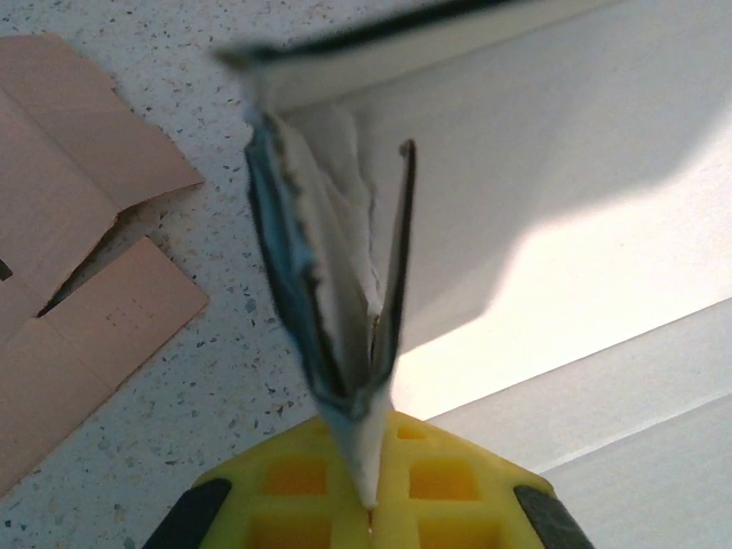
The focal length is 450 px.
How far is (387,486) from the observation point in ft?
0.20

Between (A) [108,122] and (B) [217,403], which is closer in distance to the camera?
(B) [217,403]

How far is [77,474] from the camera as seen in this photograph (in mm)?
147

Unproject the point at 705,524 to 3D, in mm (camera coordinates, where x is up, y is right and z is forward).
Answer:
(-79, 107, 140)

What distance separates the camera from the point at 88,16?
213 millimetres

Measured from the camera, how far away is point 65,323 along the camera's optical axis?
0.15 meters

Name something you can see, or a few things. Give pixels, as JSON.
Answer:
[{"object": "box", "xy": [549, 172]}]

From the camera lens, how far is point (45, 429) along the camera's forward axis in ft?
0.49

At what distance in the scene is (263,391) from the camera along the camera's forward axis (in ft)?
0.51

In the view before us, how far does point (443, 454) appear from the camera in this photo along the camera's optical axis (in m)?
0.07

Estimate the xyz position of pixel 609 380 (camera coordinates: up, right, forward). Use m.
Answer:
(-0.038, 0.086, 0.157)

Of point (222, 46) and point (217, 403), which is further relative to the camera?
point (222, 46)

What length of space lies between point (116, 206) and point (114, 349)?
0.164 ft

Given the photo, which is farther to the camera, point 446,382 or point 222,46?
point 222,46

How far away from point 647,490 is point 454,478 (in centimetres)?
11.5

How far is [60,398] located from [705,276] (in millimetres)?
236

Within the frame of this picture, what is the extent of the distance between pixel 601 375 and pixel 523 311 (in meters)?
0.04

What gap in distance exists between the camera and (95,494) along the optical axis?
14.5cm
